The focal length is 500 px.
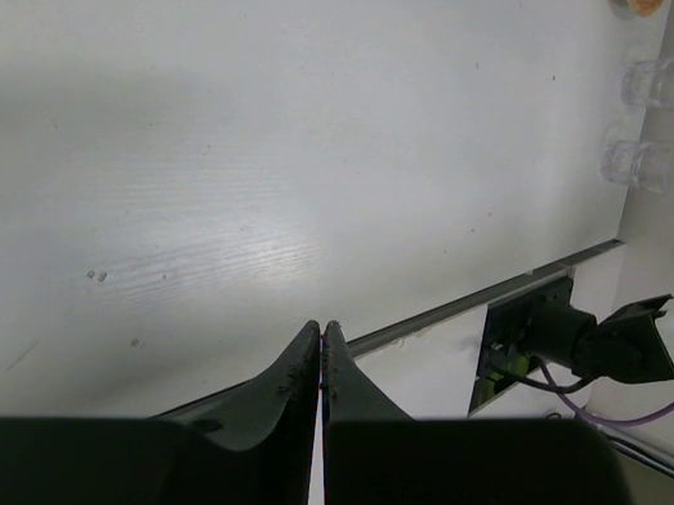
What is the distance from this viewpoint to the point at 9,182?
7.56 inches

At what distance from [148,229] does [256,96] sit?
8.6 centimetres

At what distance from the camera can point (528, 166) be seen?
480mm

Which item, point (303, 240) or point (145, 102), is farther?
point (303, 240)

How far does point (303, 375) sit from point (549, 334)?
47.4cm

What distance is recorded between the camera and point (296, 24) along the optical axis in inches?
10.36

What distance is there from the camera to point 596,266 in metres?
0.67

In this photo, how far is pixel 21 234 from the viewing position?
0.653ft

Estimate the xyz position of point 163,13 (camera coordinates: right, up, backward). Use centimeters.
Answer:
(-7.4, 10.2, -21.6)

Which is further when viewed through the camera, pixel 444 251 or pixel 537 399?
pixel 537 399

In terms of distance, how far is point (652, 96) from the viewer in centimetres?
57.6

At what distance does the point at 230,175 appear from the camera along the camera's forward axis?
25.9cm

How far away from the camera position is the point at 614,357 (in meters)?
0.45

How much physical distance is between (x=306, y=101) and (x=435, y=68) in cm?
11.8

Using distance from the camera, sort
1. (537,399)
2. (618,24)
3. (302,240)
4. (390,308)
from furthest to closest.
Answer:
(537,399) → (618,24) → (390,308) → (302,240)

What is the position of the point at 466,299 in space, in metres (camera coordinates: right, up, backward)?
(0.118, -0.043, -0.458)

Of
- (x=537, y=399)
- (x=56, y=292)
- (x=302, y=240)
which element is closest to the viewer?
(x=56, y=292)

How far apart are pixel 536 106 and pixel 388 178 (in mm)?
205

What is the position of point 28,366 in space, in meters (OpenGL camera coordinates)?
(-0.132, -0.049, -0.212)

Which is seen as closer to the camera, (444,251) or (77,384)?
(77,384)

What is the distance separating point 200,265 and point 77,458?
9.20 inches

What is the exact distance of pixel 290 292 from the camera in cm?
30.7

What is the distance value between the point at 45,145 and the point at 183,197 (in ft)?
0.21
